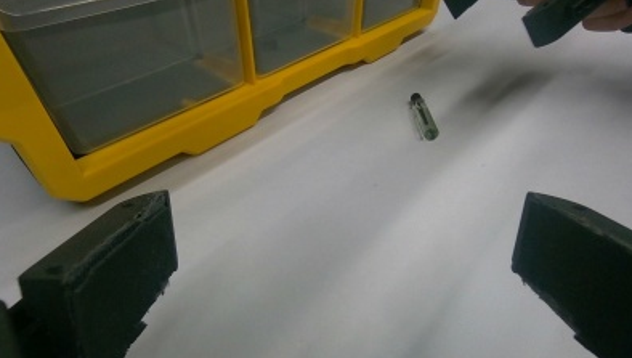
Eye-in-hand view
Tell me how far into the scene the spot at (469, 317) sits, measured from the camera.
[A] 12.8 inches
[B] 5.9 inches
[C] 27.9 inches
B
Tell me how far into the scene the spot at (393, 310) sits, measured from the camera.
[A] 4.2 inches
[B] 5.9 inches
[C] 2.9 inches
B
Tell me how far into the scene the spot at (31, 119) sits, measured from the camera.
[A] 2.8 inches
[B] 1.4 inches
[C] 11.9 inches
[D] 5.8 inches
D
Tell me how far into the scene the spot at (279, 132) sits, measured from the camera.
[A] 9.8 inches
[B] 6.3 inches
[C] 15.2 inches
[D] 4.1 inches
A
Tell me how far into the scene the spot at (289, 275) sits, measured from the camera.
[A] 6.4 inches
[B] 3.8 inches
A
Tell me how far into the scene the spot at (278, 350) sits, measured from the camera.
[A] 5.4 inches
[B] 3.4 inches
A
